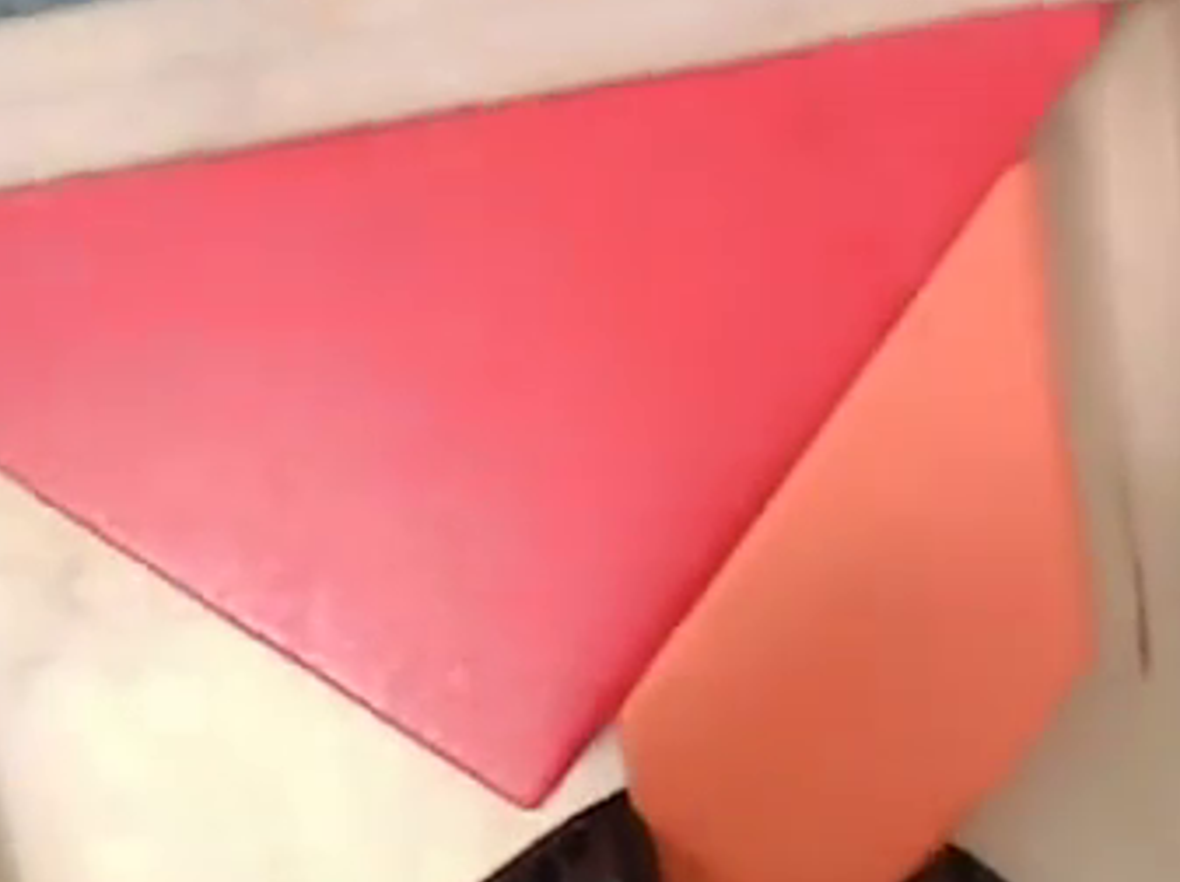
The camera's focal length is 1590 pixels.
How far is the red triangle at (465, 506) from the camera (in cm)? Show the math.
Actual size ≈ 5.0 cm
Opposite edges: (398, 125), (518, 800)
Size in the image = √((518 - 398)² + (800 - 125)²) = 686 px
Depth = focal length · actual size / size in the image = 1590 · 5.0 / 686 = 11.6 cm
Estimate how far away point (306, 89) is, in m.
0.110
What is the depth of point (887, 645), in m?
0.117
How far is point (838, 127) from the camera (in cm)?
10.9
